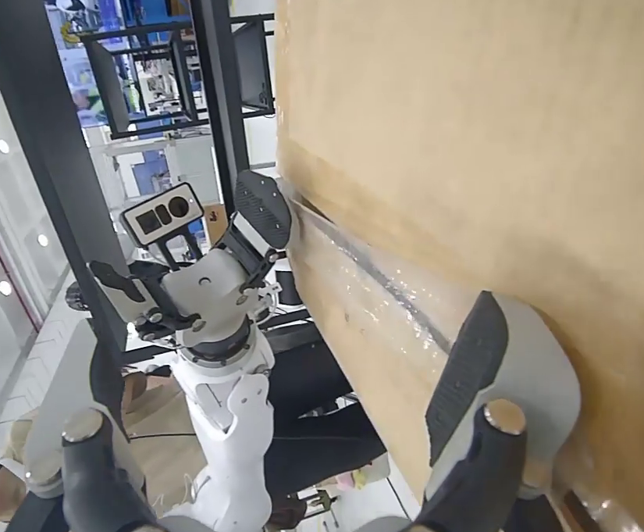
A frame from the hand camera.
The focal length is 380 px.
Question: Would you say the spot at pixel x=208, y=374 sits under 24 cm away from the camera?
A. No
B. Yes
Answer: A. No

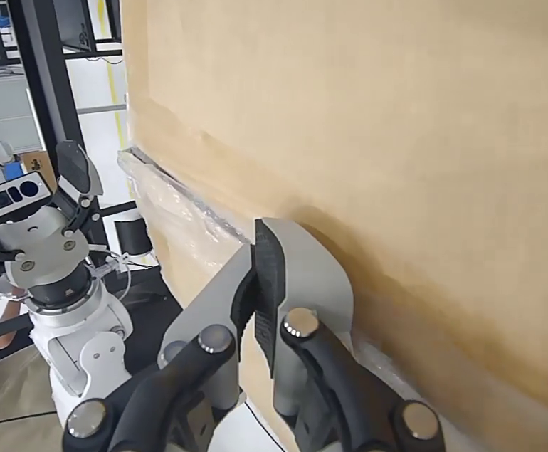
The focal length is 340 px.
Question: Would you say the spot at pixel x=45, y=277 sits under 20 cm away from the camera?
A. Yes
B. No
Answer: B. No

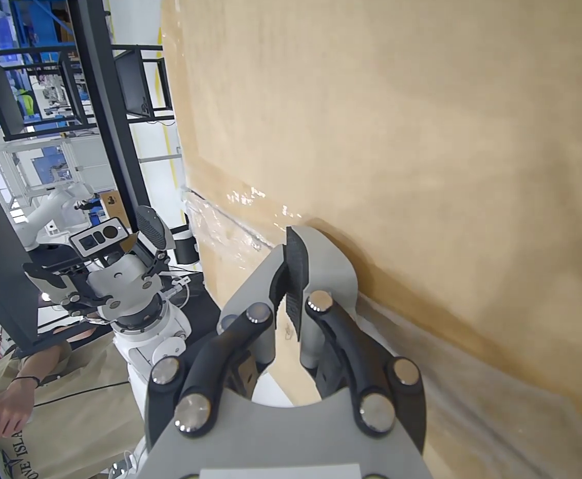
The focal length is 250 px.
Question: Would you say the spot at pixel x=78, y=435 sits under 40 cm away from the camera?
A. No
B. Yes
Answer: A. No

